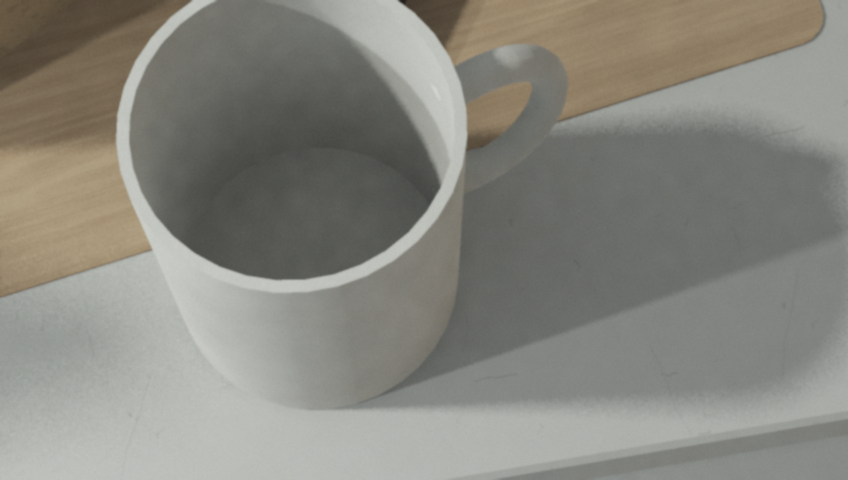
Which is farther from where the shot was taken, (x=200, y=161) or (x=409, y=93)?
(x=200, y=161)

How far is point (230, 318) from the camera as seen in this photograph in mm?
433

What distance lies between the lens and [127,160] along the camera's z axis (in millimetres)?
413

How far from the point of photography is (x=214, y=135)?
0.492 m

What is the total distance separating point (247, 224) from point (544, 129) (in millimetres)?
98

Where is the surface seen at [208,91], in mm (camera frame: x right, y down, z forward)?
(-58, -40, 467)

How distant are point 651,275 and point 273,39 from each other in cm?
14.2

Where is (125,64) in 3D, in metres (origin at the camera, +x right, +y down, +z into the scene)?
(-0.094, -0.055, 0.544)

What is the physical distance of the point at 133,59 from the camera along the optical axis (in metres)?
0.545

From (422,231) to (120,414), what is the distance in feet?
0.473

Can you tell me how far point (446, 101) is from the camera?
0.431 meters

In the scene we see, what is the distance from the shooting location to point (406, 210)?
1.718ft

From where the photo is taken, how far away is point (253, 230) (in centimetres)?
52.1

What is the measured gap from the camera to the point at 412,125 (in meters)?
0.483

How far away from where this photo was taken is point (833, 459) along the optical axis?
127.5cm

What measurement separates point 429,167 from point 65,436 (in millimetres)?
133

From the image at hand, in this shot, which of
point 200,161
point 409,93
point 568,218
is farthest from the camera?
point 568,218

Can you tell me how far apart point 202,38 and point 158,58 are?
1.8 centimetres

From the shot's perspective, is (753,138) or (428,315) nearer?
(428,315)

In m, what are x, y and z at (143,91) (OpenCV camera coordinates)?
(-0.069, -0.037, 0.426)

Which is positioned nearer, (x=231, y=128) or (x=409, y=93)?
(x=409, y=93)

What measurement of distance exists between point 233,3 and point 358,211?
0.351ft

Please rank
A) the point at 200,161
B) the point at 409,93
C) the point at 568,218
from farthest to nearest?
the point at 568,218 > the point at 200,161 > the point at 409,93
